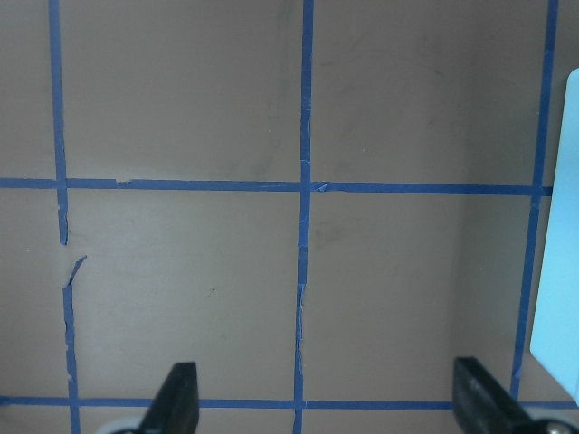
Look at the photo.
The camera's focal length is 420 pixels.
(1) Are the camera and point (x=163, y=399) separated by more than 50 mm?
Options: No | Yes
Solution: Yes
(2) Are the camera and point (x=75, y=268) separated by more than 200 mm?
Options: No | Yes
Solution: Yes
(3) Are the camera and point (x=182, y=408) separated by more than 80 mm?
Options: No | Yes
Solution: Yes
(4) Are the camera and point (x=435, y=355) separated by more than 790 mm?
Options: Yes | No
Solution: No
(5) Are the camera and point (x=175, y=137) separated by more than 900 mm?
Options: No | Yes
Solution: No
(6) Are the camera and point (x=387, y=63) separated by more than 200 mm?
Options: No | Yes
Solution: Yes
